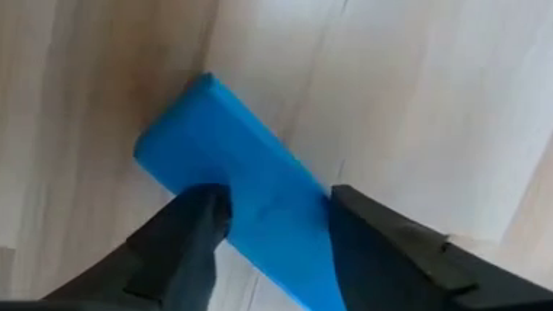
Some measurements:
**Question:** What left-right and up-down translation of the end effector aligns it with the blue bar block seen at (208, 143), leaving depth alone? Roughly is fine. Don't use digits.
**Answer:** Left by one centimetre, then up by two centimetres

**Question:** what depth is the blue bar block at
Roughly is fine. Don't use digits.
**Answer:** Nine centimetres

